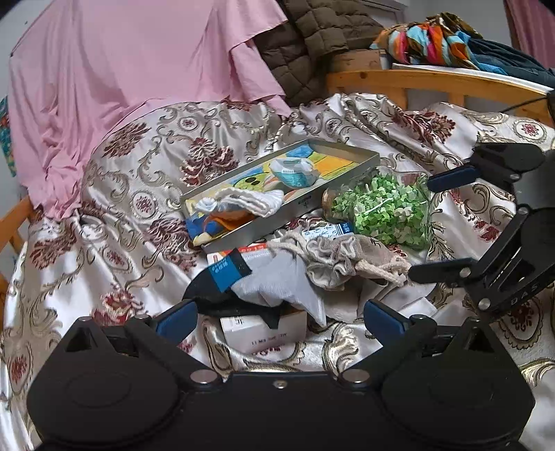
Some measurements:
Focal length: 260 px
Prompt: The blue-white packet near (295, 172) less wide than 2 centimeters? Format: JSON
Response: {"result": false}

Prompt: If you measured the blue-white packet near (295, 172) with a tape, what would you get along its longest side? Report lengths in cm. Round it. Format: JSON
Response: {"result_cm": 8}

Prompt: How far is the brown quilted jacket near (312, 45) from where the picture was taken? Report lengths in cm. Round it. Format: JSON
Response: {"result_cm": 69}

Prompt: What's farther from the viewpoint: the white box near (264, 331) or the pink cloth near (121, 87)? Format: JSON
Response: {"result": "pink cloth"}

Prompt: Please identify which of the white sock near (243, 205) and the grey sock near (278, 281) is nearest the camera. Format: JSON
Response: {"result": "grey sock"}

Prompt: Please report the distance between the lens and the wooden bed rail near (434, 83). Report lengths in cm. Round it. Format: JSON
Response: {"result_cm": 51}

